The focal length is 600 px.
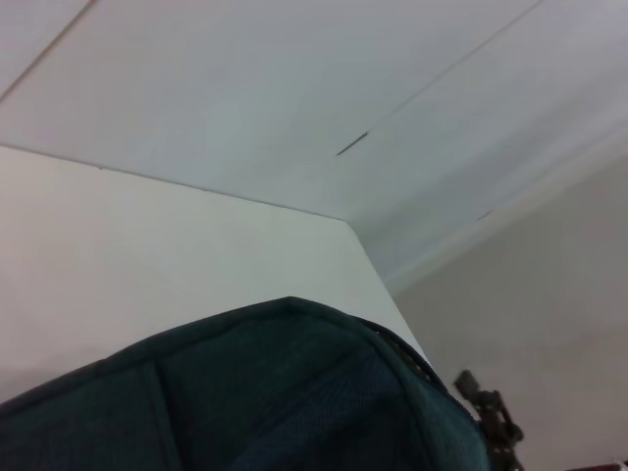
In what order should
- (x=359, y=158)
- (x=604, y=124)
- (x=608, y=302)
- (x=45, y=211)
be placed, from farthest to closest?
(x=608, y=302) > (x=604, y=124) > (x=359, y=158) > (x=45, y=211)

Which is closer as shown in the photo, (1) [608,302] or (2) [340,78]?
(2) [340,78]

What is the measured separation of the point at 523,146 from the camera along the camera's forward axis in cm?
98.2

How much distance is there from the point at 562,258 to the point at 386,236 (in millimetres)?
699

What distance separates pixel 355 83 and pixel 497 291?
4.013ft

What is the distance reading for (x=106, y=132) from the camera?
45.7cm

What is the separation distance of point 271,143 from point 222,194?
0.090 m

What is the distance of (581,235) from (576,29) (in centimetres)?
99.6

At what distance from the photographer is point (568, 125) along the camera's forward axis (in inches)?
38.81

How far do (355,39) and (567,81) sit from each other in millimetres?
438

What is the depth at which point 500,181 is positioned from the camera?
1.114 metres

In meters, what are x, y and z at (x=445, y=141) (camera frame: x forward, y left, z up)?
(0.798, -0.184, 0.129)

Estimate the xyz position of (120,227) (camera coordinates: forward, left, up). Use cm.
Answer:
(47.3, 14.8, 0.9)

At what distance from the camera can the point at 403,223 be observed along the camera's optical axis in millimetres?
1074

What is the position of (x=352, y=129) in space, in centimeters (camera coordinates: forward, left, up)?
(63.7, -4.8, 11.7)

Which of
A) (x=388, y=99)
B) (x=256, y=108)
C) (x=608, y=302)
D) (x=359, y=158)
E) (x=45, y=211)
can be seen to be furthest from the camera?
(x=608, y=302)

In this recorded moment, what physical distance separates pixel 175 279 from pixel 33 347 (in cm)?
15.7

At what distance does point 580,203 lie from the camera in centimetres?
154.8

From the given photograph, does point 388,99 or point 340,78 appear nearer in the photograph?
point 340,78

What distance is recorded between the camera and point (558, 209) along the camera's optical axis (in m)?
1.570

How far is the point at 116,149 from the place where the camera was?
48.1 centimetres

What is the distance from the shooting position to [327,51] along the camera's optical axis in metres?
0.489

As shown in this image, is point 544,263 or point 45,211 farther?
point 544,263
